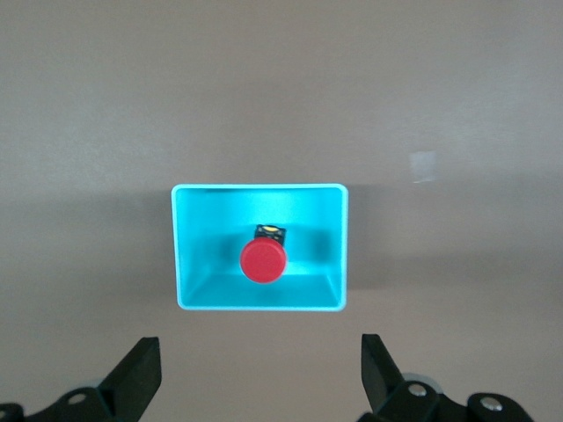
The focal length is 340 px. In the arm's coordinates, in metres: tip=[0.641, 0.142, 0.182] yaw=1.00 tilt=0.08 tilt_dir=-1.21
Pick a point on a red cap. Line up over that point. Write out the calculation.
Red cap: at (262, 257)
Where the gripper would land: (277, 270)
Gap right in the image ≈ -0.012 m
Gap up in the image ≈ 0.011 m
Image right, in the arm's axes = (cos(yaw), sin(yaw)) = (cos(1.00), sin(1.00)) = (0.540, 0.841)
Image up, in the arm's axes = (-sin(yaw), cos(yaw)) = (-0.841, 0.540)
Move = gap right × image right + gap up × image up = -0.012 × (0.540, 0.841) + 0.011 × (-0.841, 0.540) = (-0.016, -0.004) m
Goal = tip + move = (0.641, 0.142) + (-0.016, -0.004) = (0.625, 0.138) m
Length of the move = √((-0.016)² + (-0.004)²) = 0.016 m
Lined up to begin with (within 0.02 m)? 0.016 < 0.02, so yes
